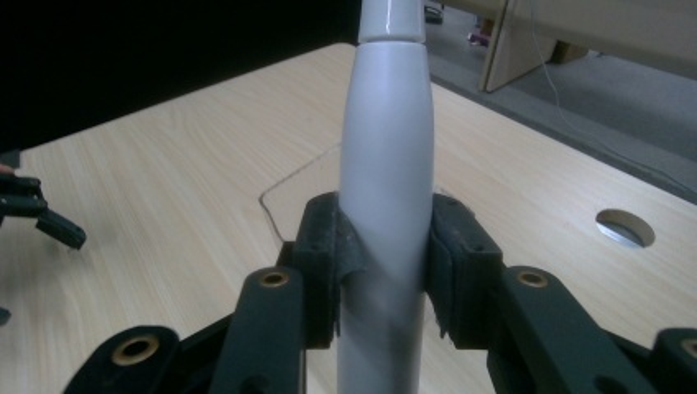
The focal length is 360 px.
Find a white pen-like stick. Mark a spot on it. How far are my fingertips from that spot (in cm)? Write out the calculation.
Where the fingertips would meet: pixel (375, 224), depth ≈ 11.2 cm
White pen-like stick: pixel (385, 189), depth ≈ 8.4 cm
Ahead = object depth - fingertip depth = 8.4 - 11.2 = -2.8 cm
Right of the fingertips ≈ 0.0 cm
Down from the fingertips ≈ -1.0 cm
Distance = √(ahead² + right² + down²) = √((-2.8)² + 0.0² + (-1.0)²) = 3.0 cm
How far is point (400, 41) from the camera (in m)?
0.082
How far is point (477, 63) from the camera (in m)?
2.165
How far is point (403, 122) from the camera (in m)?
0.083
